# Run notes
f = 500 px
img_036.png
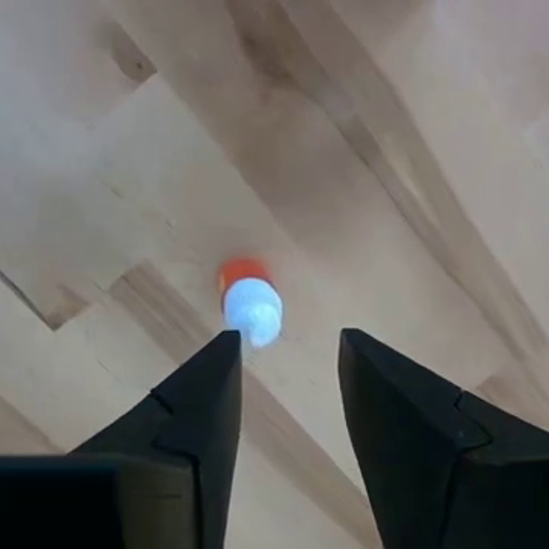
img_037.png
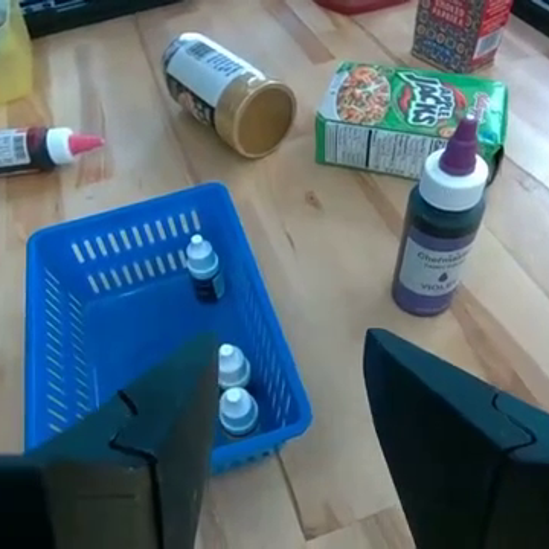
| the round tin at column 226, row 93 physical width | 5.3 cm |
